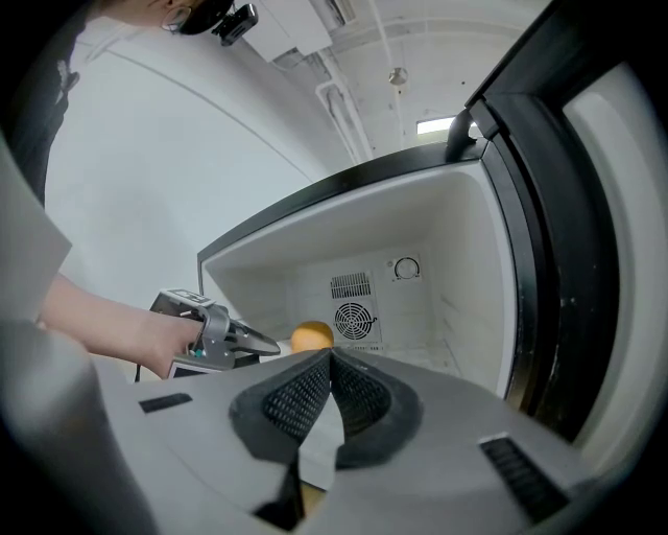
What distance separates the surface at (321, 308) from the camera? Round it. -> 0.35 meters
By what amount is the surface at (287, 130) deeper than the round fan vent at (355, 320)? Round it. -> 0.73 meters
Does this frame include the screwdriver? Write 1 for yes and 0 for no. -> 0
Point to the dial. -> (406, 269)
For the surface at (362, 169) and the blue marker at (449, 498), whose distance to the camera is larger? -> not visible
